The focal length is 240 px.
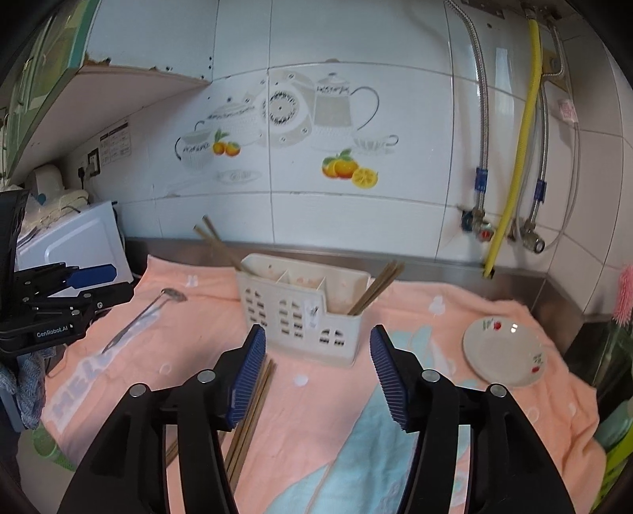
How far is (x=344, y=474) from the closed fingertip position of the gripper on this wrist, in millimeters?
220

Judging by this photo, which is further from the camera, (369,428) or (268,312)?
(268,312)

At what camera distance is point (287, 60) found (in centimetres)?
31.2

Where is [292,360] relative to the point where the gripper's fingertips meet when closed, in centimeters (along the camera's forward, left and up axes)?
(24.3, 3.8, -11.2)

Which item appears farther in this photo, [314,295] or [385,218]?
[385,218]

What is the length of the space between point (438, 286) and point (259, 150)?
0.43 m

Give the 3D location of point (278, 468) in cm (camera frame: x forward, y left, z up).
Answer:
(21.4, 4.4, -23.7)

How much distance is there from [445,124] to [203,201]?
50.3cm

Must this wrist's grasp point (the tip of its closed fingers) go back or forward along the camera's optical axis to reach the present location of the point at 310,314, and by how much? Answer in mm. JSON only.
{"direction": "forward", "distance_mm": 194}

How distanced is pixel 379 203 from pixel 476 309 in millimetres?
289

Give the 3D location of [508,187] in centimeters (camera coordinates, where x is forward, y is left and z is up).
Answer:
(33.1, -36.2, 15.4)

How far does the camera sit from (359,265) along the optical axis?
45.4 cm

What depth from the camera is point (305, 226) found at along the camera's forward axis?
18.31 inches

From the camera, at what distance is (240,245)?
0.49 m

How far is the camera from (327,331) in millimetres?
332

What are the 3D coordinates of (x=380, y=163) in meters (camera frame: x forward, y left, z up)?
(0.380, -0.111, 0.181)

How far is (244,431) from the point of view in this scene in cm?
25.4

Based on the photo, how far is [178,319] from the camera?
43.7 centimetres

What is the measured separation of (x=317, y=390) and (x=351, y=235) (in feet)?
0.92

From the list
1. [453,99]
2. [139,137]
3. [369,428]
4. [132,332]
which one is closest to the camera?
[369,428]

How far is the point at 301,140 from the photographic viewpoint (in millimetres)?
386

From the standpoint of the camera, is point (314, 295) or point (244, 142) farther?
point (244, 142)

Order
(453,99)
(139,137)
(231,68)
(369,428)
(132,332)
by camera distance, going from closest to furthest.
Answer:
(369,428)
(453,99)
(231,68)
(132,332)
(139,137)

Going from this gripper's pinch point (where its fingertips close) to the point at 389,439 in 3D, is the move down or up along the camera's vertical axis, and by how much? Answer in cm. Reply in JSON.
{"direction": "down", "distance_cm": 18.2}

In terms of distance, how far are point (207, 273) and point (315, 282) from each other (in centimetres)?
29.6

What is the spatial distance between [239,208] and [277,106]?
0.22 metres

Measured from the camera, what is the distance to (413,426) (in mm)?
62
